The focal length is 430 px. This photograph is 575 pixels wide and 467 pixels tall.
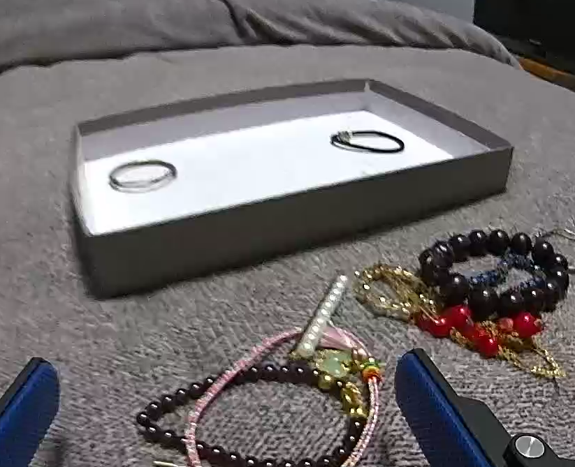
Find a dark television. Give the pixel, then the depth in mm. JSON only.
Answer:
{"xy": [547, 0], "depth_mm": 1262}

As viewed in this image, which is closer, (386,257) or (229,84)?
(386,257)

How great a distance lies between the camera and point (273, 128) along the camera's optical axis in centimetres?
38.6

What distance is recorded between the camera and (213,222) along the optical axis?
0.637 ft

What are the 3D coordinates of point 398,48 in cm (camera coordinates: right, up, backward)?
(25.1, 39.9, -85.7)

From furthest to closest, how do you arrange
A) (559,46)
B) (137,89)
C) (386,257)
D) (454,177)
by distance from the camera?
(559,46), (137,89), (454,177), (386,257)

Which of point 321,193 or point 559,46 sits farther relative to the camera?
point 559,46

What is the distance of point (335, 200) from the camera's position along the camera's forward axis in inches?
8.71

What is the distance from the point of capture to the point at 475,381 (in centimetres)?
14.7

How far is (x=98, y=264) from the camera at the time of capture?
179mm

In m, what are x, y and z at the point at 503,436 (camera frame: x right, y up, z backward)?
(0.047, -0.041, -0.075)

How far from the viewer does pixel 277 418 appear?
0.438 ft

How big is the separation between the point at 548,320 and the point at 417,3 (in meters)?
2.396

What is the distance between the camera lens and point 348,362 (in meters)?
0.157

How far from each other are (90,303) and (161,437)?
0.084 meters

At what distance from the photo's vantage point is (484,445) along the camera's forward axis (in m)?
0.072

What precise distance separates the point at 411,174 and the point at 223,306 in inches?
5.17

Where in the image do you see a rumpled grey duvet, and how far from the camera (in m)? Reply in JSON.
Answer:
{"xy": [103, 38], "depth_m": 0.685}

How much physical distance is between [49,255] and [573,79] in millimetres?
1703
